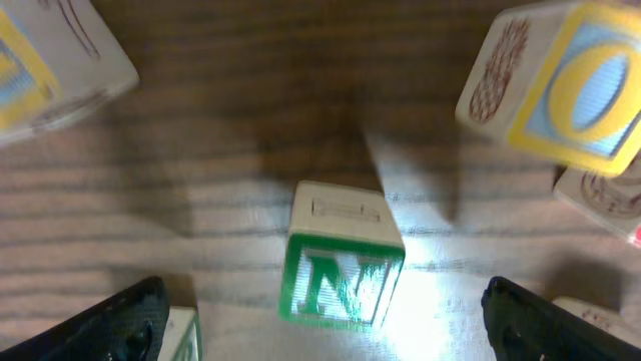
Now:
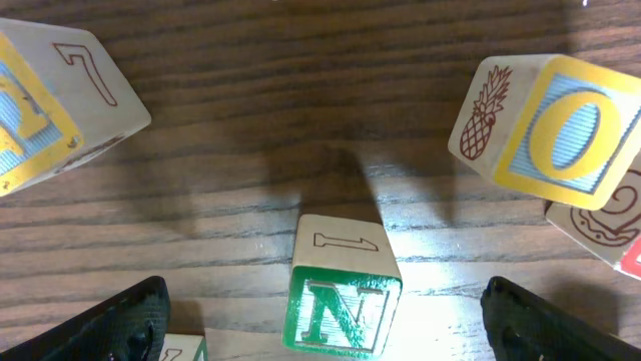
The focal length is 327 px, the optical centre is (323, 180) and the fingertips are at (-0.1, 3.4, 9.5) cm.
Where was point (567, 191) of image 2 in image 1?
[585, 155]
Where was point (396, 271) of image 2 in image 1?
[398, 241]
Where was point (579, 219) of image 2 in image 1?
[590, 190]
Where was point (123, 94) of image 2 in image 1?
[106, 45]
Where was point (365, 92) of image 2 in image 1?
[368, 51]
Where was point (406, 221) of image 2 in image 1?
[408, 191]
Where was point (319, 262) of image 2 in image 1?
[317, 232]
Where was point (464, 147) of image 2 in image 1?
[474, 111]
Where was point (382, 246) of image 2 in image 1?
[383, 216]
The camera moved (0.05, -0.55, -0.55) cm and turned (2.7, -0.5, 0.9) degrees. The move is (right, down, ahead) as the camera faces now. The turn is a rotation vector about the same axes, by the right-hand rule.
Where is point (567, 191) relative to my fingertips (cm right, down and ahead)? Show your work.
Match in image 1: (585, 155)
Lens distortion: small
Without the rotation = (585, 155) rotated by (-2.7, 0.5, -0.9) degrees = (589, 166)
Parallax in y = 166 − 191 = -25 px
Pixels from centre = 166 − 180 = -14 px
Depth = (focal length × move down − pixels from centre × move ahead) / parallax = (327 × (-0.55) − (-14) × (-0.55)) / (-25) = (-179.85 − 7.7) / (-25) = -187.55 / (-25) = 7.5 cm
Right of the camera = (x − centre x) × depth / focal length = (567 − 323) × 7.5 / 327 = 5.6 cm
Down from the camera = (y − centre y) × depth / focal length = (191 − 180) × 7.5 / 327 = 0.3 cm
Offset = (right, down, depth) − fingertips = (5.6, 0.3, 7.5) − (-0.1, 3.4, 9.5) = (5.7, -3.1, -2.0) cm
Is that point where the fingertips would close? no
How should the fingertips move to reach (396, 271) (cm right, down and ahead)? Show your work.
Match in image 1: (398, 241)
Lens distortion: small
Without the rotation = (398, 241) rotated by (-2.7, 0.5, -0.9) degrees = (403, 256)
Parallax in y = 256 − 271 = -15 px
Pixels from centre = 256 − 180 = 76 px
Depth = (focal length × move down − pixels from centre × move ahead) / parallax = (327 × (-0.55) − 76 × (-0.55)) / (-15) = (-179.85 − (-41.8)) / (-15) = -138.05 / (-15) = 9.2 cm
Right of the camera = (x − centre x) × depth / focal length = (396 − 323) × 9.2 / 327 = 2.1 cm
Down from the camera = (y − centre y) × depth / focal length = (271 − 180) × 9.2 / 327 = 2.6 cm
Offset = (right, down, depth) − fingertips = (2.1, 2.6, 9.2) − (-0.1, 3.4, 9.5) = (2.2, -0.8, -0.3) cm
Is that point where the fingertips would close? maybe
